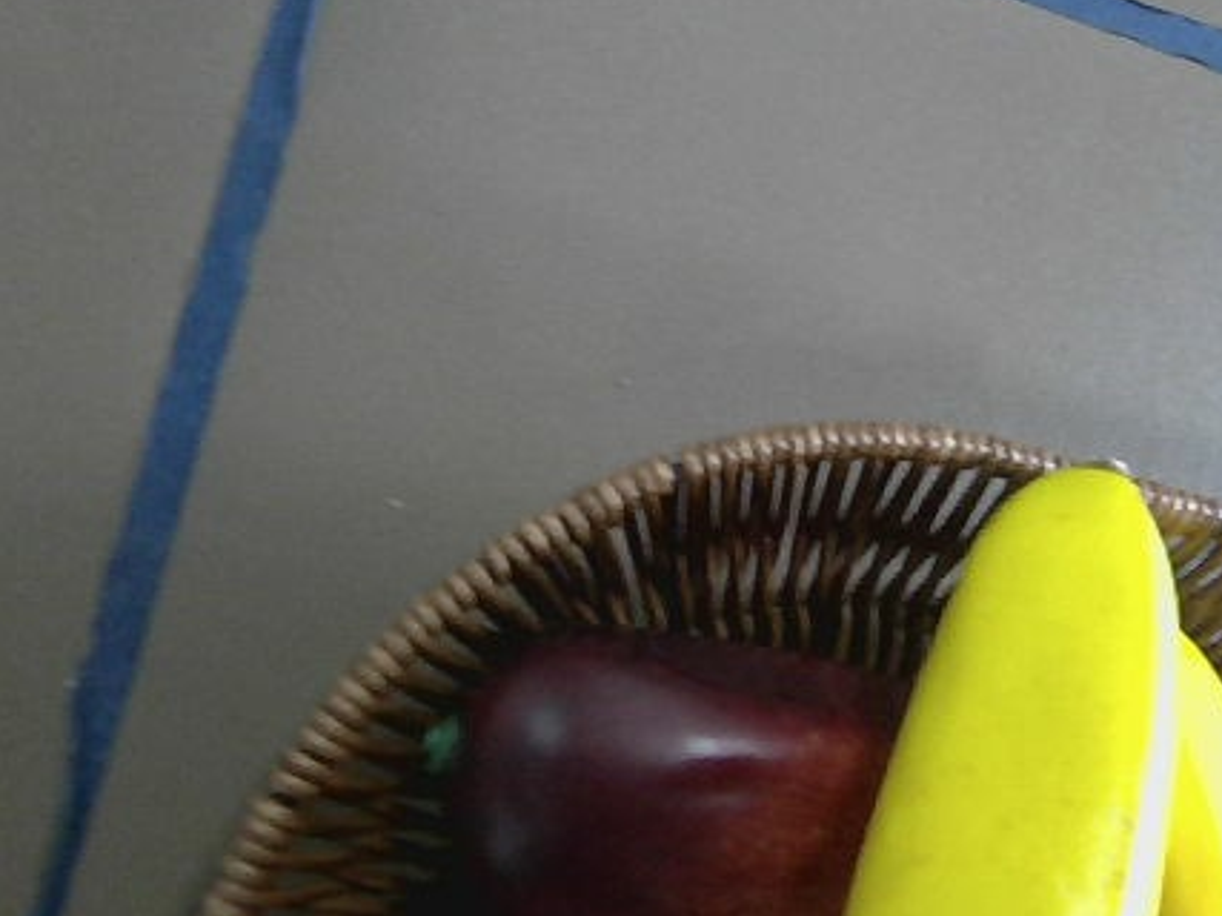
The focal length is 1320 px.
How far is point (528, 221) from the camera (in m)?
0.27
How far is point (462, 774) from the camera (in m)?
0.21
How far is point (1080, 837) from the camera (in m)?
0.17
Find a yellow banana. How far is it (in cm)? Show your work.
Pixel: (1003, 905)
Edge pixels: (883, 787), (1163, 830)
Apparent span = sqrt((1163 - 883)^2 + (830 - 787)^2) = 283 px
Actual span: about 3.7 cm
Depth = focal length * actual span / apparent span = 1320 * 3.7 / 283 = 17.3 cm
